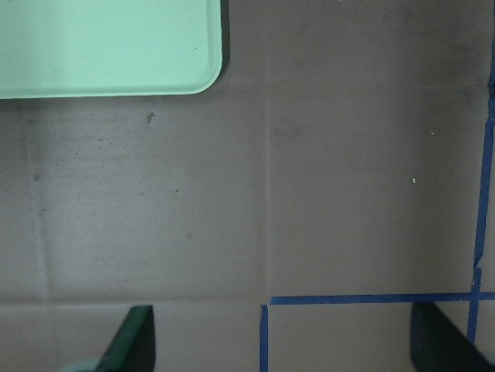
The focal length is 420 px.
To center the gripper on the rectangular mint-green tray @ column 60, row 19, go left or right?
From what I can see, left.
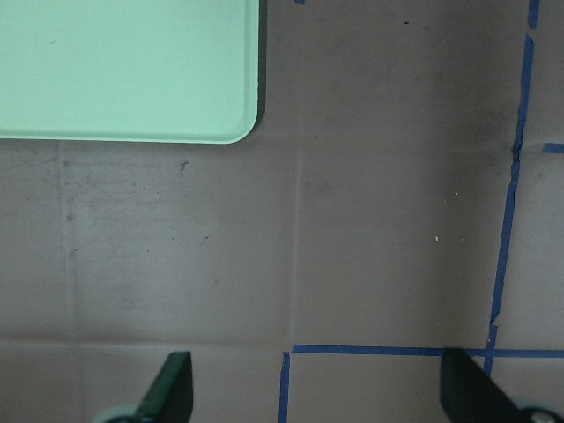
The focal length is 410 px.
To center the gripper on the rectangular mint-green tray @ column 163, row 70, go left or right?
From what I can see, left.
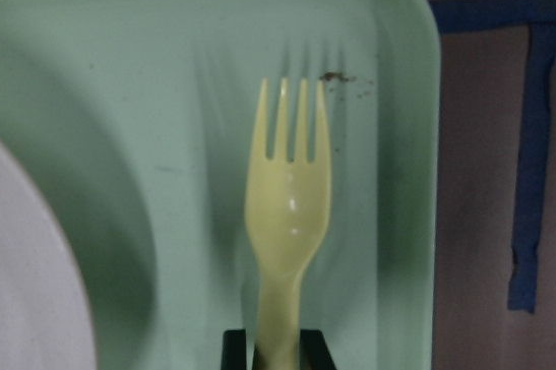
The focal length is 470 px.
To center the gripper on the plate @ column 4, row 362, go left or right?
From what I can see, left.
